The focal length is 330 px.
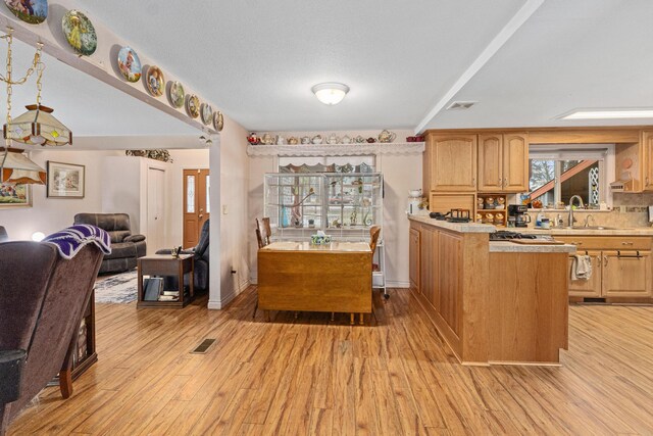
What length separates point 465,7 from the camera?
1781mm

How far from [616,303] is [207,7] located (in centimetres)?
495

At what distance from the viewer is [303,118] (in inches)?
159

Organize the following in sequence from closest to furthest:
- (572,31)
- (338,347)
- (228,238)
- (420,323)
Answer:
(572,31), (338,347), (420,323), (228,238)

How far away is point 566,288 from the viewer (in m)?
2.32

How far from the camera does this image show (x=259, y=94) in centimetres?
317

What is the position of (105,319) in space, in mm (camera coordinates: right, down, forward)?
(-2235, 1022, 3338)

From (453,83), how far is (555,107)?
1.26m

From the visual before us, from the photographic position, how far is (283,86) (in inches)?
116

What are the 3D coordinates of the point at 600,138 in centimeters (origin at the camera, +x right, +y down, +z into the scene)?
(334, -97, 402)

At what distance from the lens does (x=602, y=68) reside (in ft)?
7.90

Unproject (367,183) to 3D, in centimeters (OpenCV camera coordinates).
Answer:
(56, -47, 445)

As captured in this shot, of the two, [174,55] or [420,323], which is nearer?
[174,55]

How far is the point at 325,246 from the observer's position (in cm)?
338

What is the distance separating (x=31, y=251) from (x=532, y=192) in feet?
16.9

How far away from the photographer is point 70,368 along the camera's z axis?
77.8 inches

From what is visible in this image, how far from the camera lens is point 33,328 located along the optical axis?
1346mm

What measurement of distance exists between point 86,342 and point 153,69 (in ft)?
6.66

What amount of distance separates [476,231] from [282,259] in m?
1.73

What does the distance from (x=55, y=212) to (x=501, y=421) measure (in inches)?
278

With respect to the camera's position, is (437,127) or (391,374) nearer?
(391,374)

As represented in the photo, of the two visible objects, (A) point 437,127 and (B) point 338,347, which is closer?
(B) point 338,347

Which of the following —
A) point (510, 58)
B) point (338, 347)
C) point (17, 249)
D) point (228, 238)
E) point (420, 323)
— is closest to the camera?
point (17, 249)
